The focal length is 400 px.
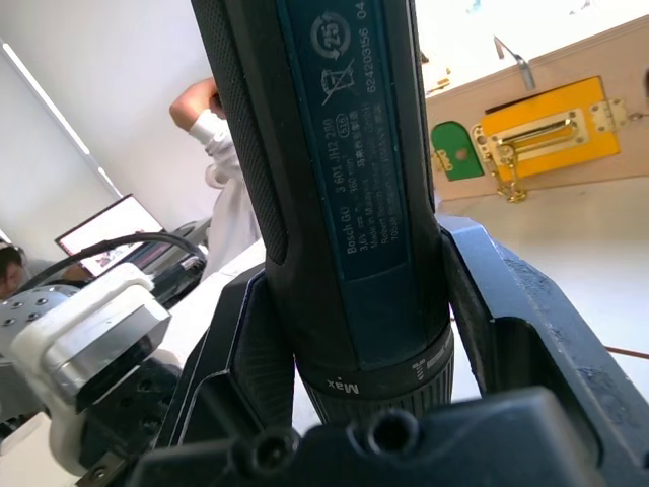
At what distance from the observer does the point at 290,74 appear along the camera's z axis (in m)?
0.056

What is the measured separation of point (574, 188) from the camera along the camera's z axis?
389 mm

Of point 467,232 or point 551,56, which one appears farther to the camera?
point 551,56

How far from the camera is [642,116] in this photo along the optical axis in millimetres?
325

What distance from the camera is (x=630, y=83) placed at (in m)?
0.317

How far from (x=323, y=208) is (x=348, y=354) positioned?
30mm

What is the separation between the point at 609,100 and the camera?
331 millimetres

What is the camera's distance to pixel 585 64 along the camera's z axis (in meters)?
0.325

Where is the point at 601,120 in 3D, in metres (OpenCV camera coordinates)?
(0.242, -0.103, 0.341)

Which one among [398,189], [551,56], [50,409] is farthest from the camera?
[551,56]

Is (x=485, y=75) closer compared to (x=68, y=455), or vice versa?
(x=68, y=455)

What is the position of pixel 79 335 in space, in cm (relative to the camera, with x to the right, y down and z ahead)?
(-8.1, 3.2, 13.0)

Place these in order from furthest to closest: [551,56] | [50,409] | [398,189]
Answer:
[551,56]
[50,409]
[398,189]

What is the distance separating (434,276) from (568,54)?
0.350 metres

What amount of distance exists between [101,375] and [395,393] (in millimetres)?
109

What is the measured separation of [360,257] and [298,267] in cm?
1.1

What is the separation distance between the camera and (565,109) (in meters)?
0.351

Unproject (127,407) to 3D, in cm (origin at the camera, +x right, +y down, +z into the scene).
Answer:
(-8.1, 7.0, 16.2)

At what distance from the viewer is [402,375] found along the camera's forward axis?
78mm

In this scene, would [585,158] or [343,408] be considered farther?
[585,158]

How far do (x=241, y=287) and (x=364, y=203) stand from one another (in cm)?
3.1

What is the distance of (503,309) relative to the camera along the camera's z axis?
5.8cm

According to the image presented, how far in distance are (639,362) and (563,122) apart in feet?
0.754
